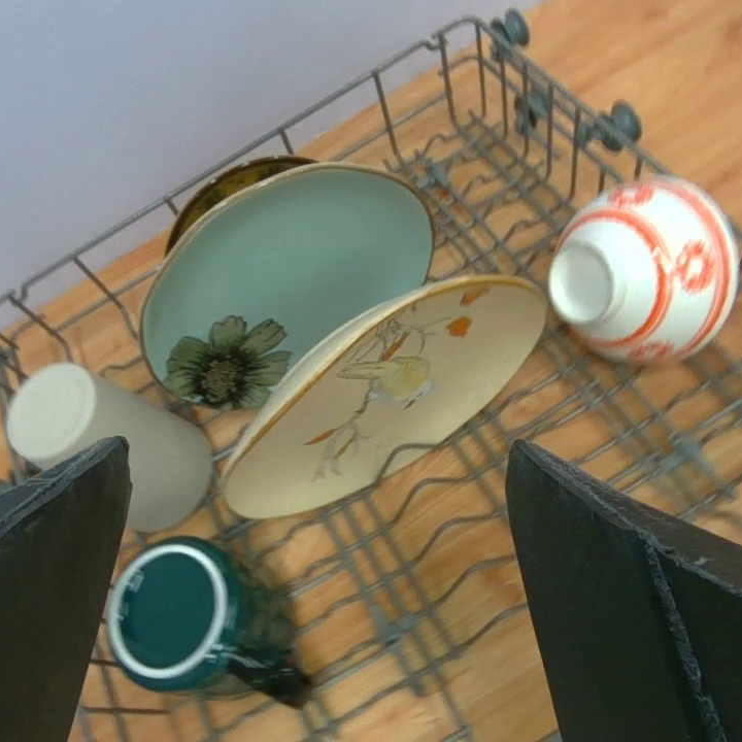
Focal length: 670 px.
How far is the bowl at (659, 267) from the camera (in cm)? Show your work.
Physical span ≈ 10.4 cm
Edges: (586, 206), (712, 338)
Span in the image = sqrt((712 - 586)^2 + (338 - 206)^2) = 182 px
Depth = focal length * physical span / span in the image = 670 * 10.4 / 182 = 38.3 cm
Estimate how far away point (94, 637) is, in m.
0.127
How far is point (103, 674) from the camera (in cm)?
44.7
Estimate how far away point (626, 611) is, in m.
0.092
